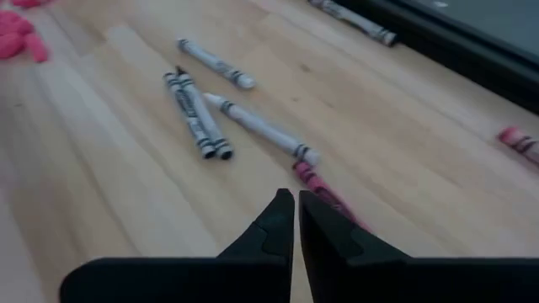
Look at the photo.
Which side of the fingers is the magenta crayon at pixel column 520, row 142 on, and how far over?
12.6 cm to the right
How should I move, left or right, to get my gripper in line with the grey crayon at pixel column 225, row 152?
Left
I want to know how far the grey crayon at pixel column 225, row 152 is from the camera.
16.8 cm
